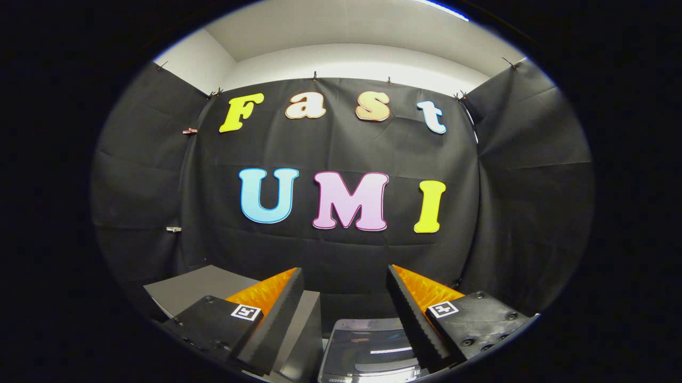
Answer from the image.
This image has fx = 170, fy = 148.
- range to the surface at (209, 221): 74.1 centimetres
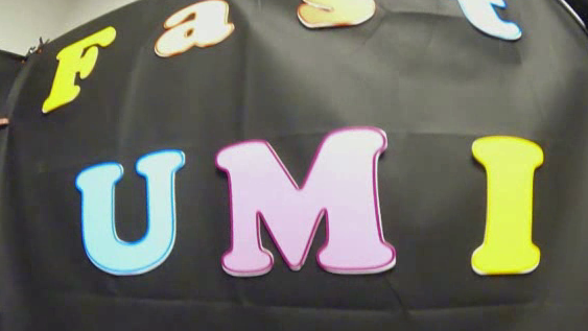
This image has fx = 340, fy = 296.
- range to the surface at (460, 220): 58.8 centimetres
